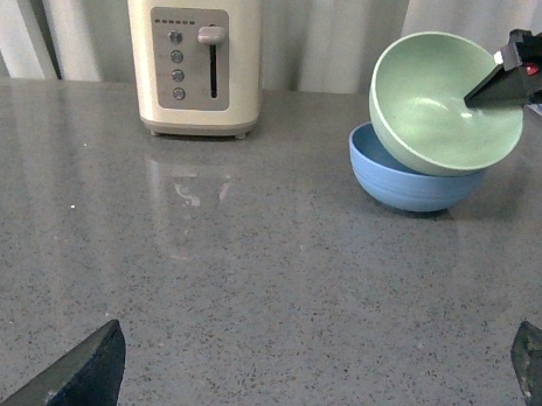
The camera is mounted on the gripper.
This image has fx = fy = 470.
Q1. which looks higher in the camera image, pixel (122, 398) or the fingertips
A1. In the camera image, the fingertips appear higher than pixel (122, 398).

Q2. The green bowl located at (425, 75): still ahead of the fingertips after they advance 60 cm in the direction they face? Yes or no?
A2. No

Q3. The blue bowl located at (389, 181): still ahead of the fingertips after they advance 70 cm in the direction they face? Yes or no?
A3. No

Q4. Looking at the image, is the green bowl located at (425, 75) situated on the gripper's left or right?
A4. Right.

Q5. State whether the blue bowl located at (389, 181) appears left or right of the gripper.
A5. From what I can see, right.

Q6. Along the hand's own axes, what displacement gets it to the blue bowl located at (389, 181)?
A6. Move the gripper 9.6 cm right, 9.1 cm down and 30.3 cm forward.

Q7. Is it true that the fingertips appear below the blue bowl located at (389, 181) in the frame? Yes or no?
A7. Yes.

